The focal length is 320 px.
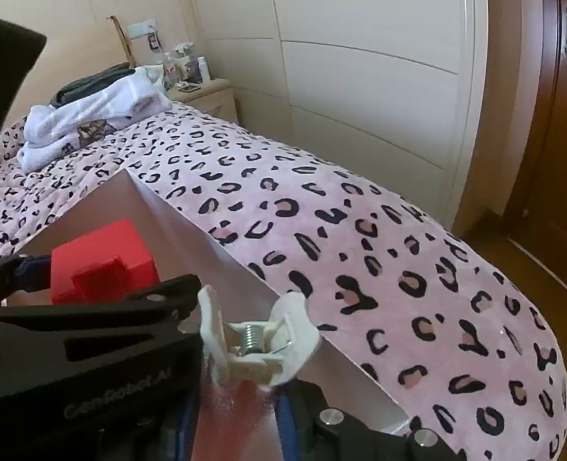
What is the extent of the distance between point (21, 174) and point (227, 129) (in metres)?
0.68

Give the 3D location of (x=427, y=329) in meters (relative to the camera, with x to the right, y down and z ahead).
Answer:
(0.153, 0.096, 0.292)

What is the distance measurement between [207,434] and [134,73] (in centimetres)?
109.1

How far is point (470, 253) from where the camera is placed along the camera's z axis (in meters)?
0.39

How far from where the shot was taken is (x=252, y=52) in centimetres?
133.6

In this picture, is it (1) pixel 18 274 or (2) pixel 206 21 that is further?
(2) pixel 206 21

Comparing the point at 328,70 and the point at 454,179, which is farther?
the point at 328,70

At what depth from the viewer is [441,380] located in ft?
0.82

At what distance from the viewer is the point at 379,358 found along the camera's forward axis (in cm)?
27.2

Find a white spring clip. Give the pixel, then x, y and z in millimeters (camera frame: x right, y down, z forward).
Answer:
(261,338), at (-7, 36, 102)

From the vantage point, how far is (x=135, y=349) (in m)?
0.07

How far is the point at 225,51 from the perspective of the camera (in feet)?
4.96

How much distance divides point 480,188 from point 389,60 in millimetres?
532

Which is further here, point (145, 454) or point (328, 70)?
point (328, 70)

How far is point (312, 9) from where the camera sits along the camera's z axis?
923mm

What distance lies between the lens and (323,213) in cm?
40.5

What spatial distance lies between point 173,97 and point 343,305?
149.2 cm

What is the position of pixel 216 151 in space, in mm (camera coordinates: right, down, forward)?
(-127, -156, 598)
